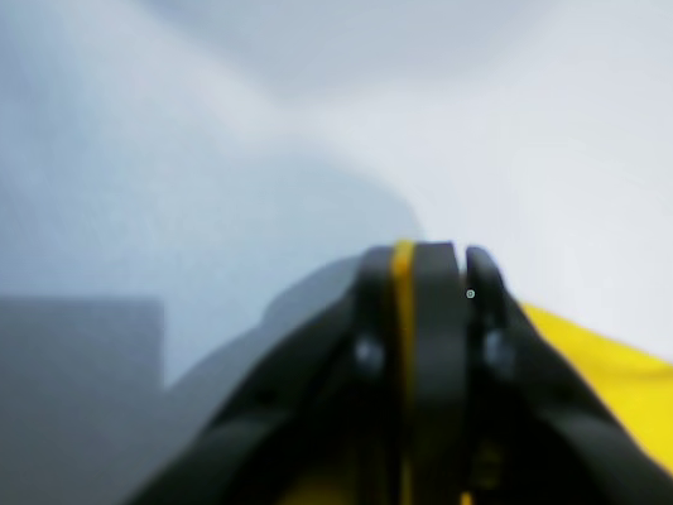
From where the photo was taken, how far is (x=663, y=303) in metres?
0.122

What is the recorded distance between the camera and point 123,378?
0.124m

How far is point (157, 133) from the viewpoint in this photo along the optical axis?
128 mm

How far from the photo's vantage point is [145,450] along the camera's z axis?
0.122 m

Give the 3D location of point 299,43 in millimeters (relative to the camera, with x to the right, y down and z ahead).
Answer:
(-6, -38, 129)

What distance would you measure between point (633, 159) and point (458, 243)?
37mm

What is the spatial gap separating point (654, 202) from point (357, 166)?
5.6 centimetres

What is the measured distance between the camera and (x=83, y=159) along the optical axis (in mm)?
128

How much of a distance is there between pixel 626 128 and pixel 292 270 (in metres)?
0.067

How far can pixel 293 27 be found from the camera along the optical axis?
0.130 metres

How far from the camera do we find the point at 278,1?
13.0cm

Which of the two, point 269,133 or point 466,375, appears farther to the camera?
point 269,133

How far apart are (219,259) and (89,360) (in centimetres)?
2.9

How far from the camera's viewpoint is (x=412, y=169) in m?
0.125

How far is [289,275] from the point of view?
0.124 m

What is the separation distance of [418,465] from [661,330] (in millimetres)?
59

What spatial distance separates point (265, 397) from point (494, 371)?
2.9 centimetres

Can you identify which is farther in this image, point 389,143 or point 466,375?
point 389,143

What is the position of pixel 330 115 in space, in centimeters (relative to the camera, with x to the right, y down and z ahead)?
(-0.1, -2.4, 12.7)

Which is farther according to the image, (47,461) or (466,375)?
(47,461)

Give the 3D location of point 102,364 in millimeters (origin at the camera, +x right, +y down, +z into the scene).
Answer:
(-40, 20, 125)
